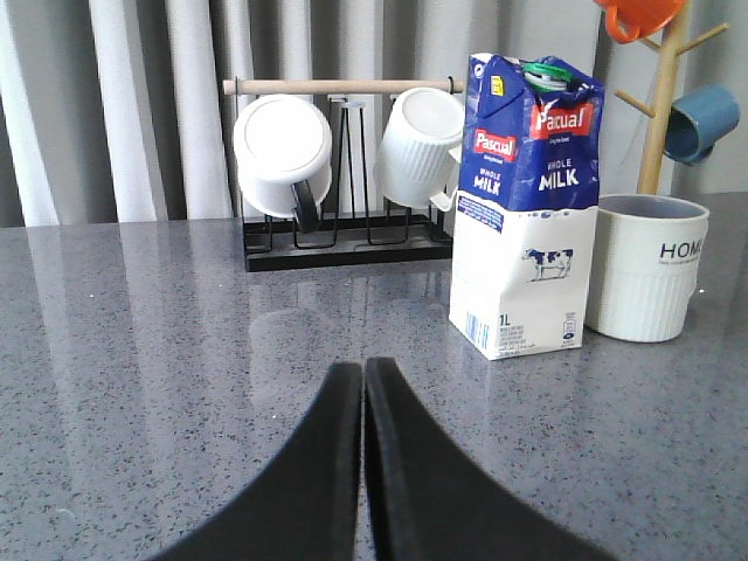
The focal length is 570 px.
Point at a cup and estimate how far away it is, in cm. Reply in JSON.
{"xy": [648, 234], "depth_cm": 38.9}
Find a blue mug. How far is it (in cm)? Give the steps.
Position in the image: (705, 113)
Endpoints: (675, 101), (715, 140)
Size in the image = sqrt((715 - 675)^2 + (140 - 101)^2) = 56 px
Physical size: about 6.2 cm
Distance = focal length * physical size / size in the image = 570 * 6.2 / 56 = 63.1 cm
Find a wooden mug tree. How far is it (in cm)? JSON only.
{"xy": [673, 46], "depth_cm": 60.0}
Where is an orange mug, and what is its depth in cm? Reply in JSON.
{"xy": [632, 20], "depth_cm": 60.6}
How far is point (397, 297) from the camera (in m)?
0.501
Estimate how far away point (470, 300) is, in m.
0.414
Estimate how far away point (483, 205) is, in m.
0.389
